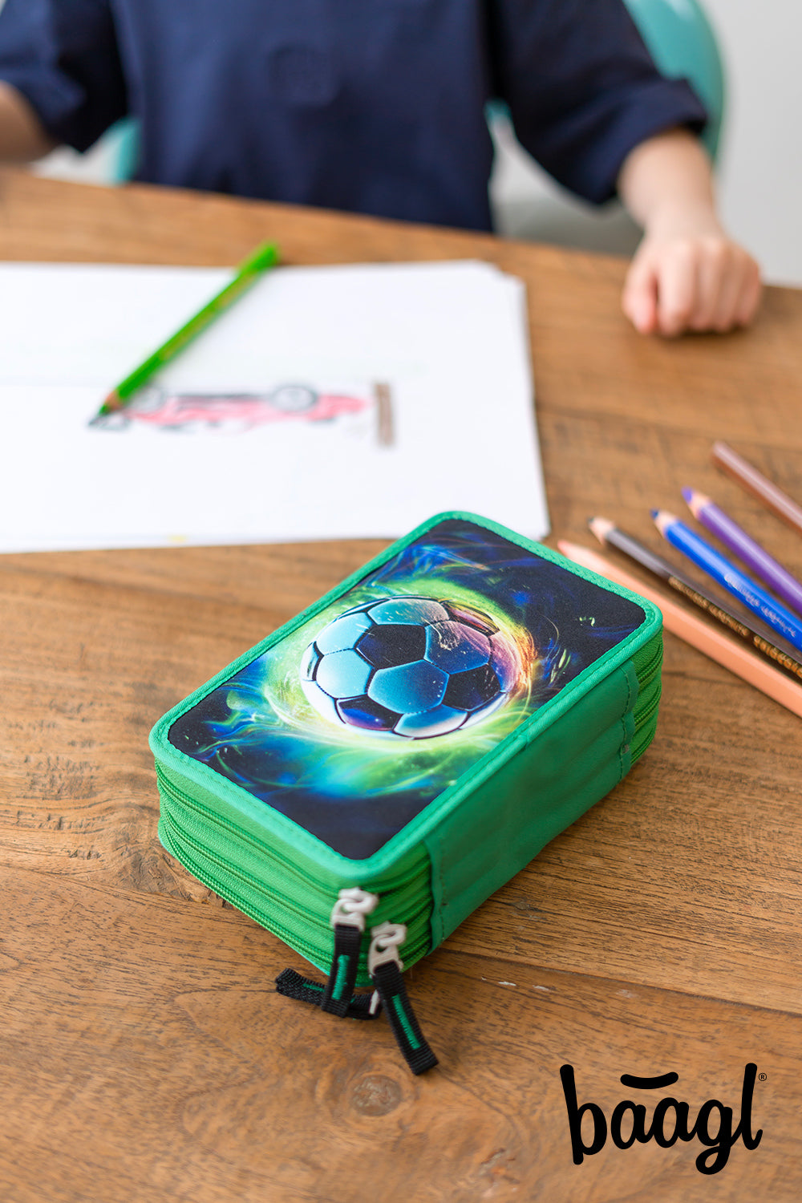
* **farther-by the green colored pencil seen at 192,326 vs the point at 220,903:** 10.4 inches
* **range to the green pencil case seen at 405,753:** 18.5 inches
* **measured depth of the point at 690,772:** 21.6 inches
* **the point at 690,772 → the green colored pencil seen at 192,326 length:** 15.1 inches
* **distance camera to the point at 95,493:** 26.4 inches
